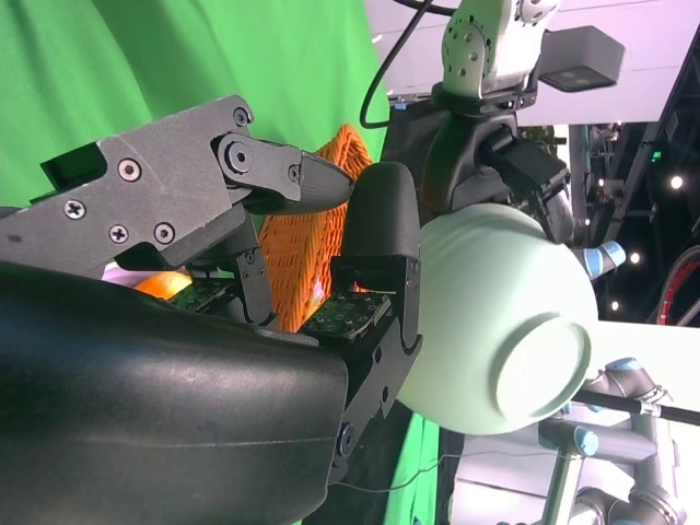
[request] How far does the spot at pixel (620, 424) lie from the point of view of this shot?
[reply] It's 1.553 meters away.
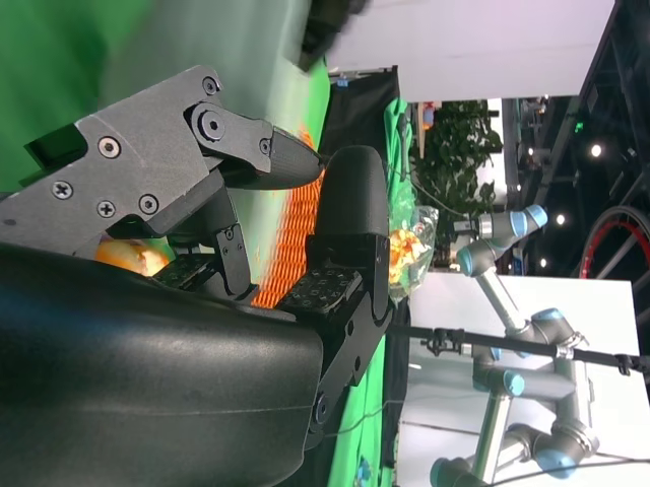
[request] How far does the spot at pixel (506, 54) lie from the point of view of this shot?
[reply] It's 2.315 meters away.
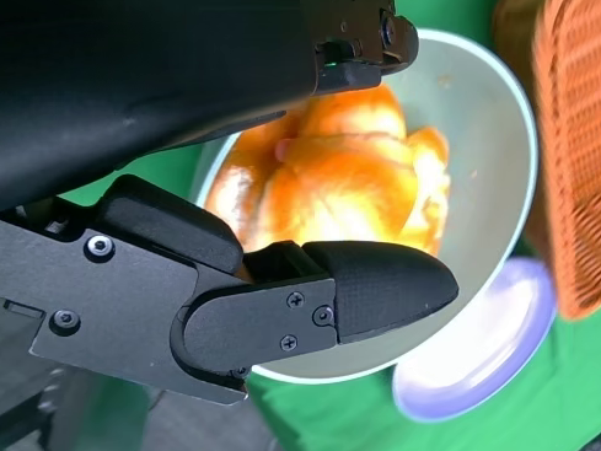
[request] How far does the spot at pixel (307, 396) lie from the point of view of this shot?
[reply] It's 0.431 meters away.
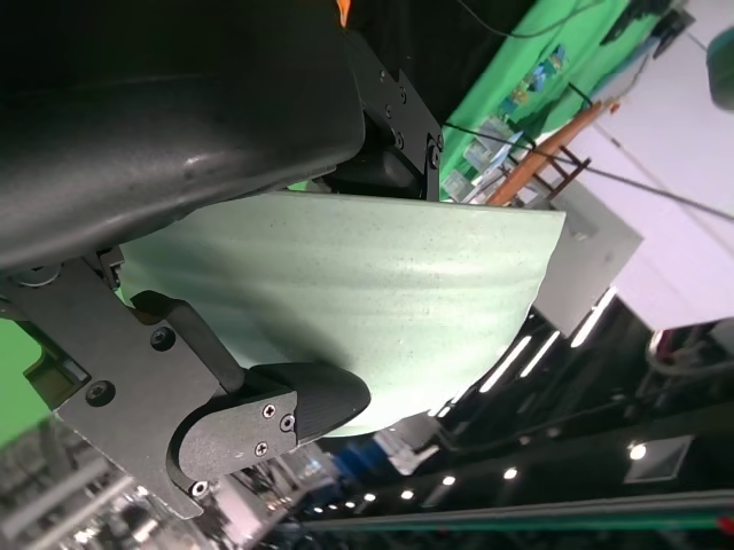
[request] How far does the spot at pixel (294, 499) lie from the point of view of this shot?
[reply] It's 6.150 meters away.
